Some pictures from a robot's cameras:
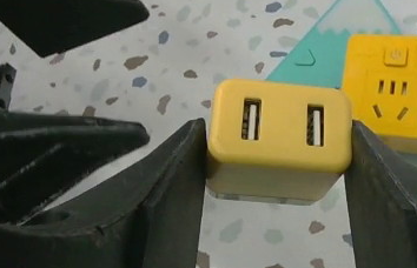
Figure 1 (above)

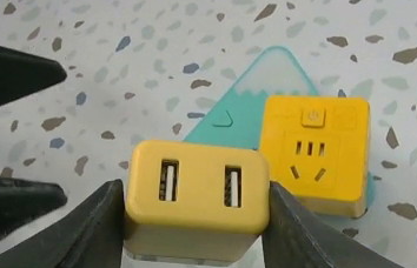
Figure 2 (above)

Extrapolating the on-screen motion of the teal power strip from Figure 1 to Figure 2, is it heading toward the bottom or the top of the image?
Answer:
the bottom
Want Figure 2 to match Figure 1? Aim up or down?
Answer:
down
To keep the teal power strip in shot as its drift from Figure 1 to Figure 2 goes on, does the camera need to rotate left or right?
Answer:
left
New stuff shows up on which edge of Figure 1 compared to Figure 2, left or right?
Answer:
left
